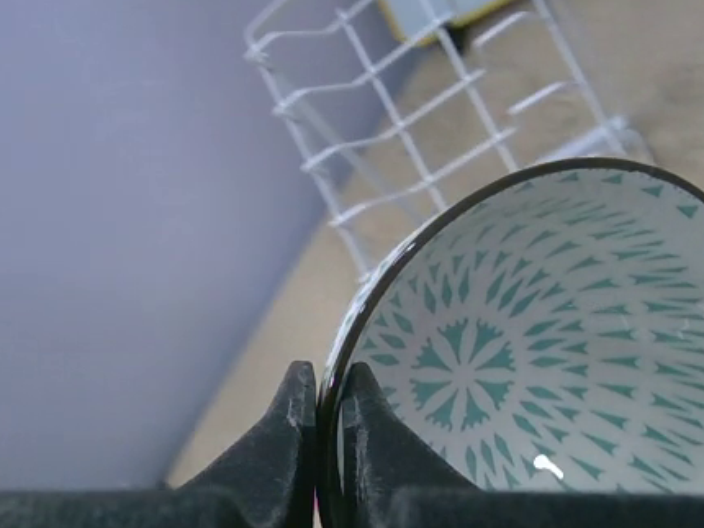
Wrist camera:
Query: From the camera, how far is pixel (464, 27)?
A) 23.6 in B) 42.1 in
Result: A
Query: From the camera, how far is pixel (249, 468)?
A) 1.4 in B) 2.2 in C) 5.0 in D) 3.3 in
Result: D
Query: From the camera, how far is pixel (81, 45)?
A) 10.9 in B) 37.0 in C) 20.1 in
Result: C
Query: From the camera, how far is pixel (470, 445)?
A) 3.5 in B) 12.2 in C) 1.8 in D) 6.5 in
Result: D
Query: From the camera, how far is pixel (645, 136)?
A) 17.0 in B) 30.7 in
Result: A
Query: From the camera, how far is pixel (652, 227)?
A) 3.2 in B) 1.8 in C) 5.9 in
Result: C
